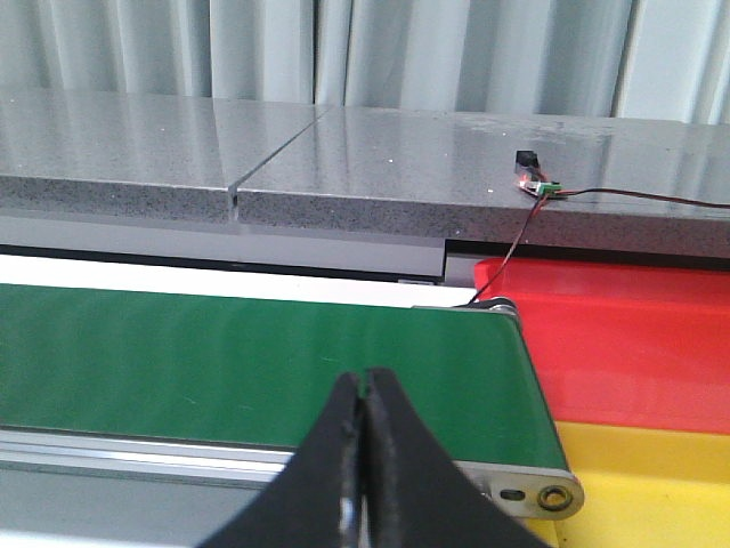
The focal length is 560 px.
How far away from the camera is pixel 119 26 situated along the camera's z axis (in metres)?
1.175

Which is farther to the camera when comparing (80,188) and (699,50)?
(699,50)

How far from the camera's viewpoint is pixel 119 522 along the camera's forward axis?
1.054ft

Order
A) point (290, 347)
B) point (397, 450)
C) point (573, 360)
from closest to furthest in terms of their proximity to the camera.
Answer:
point (397, 450) < point (290, 347) < point (573, 360)

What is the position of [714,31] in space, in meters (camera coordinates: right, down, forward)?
(0.646, -0.419, 1.032)

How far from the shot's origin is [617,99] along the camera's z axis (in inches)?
44.17

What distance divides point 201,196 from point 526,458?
429 millimetres

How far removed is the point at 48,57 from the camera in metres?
1.260

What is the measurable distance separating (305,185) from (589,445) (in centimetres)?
37.5

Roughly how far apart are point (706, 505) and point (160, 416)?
32.1 centimetres

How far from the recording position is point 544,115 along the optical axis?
3.610 ft

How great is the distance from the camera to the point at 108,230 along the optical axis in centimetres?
63.2

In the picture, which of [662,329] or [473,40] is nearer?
[662,329]

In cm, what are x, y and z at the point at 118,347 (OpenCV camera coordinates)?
(-15.2, 5.4, 35.3)

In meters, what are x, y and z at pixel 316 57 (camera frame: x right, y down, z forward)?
(-0.091, -0.416, 1.155)

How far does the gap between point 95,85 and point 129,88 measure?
10.4 centimetres

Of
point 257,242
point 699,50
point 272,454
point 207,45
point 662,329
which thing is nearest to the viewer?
point 272,454

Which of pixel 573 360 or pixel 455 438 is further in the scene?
pixel 573 360

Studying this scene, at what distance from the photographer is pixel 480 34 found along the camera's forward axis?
1130mm

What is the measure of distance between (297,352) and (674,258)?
418 mm

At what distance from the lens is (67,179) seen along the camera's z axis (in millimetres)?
598

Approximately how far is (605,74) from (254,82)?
0.712 m

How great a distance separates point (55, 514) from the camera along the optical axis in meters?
0.313
